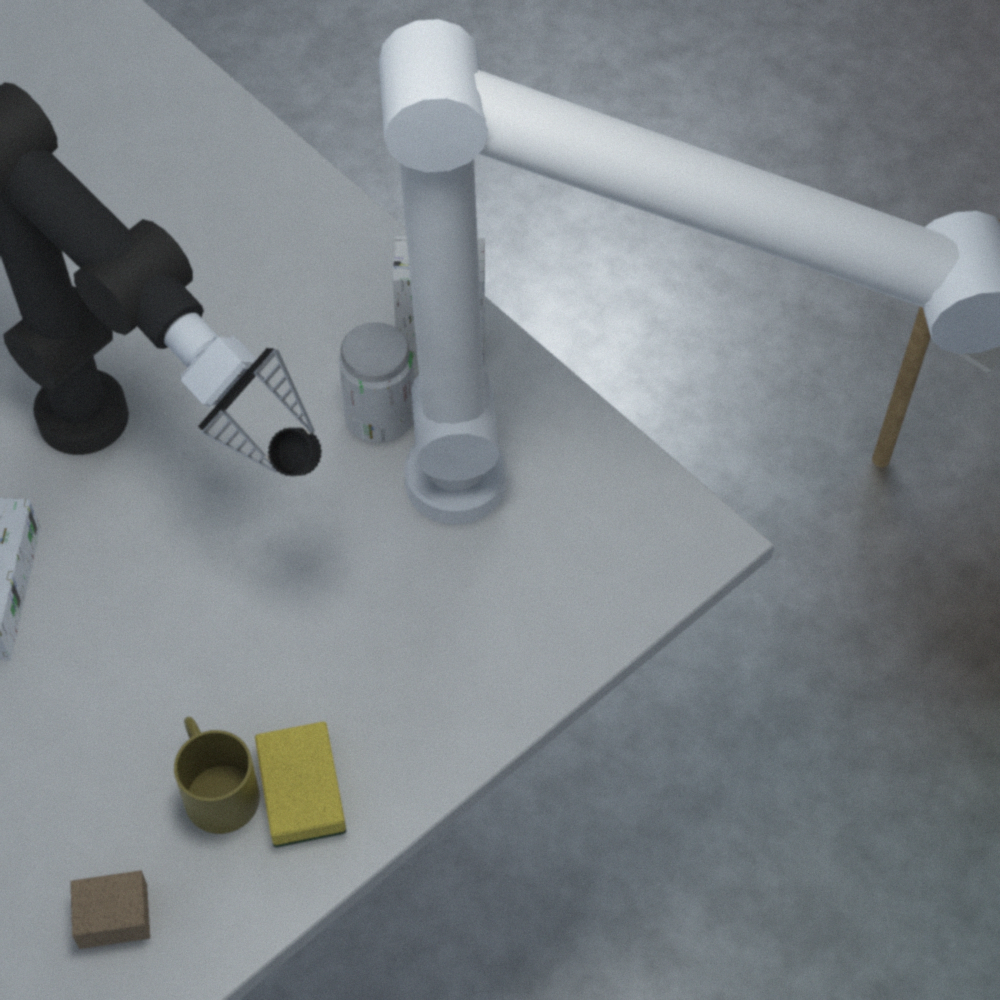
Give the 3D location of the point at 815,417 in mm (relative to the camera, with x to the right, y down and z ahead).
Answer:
(501, -131, 2898)

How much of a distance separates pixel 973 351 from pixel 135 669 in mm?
904

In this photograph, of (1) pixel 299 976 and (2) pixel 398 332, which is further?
(1) pixel 299 976

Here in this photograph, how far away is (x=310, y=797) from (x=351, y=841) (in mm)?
60

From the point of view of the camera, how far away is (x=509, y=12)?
3.407 meters

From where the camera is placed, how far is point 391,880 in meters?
2.464

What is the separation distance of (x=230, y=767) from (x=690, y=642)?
99.7 cm

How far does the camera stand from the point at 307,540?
1996 millimetres

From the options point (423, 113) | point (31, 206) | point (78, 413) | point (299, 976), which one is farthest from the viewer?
point (299, 976)

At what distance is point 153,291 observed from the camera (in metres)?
1.745

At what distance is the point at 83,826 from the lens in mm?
1809

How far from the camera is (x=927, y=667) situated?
104.39 inches

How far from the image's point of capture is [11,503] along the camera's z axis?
1950mm

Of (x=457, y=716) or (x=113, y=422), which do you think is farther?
(x=113, y=422)

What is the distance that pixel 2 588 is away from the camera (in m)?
1.892

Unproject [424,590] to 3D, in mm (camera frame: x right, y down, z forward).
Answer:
(-81, 97, 1963)

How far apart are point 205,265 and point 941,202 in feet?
4.859
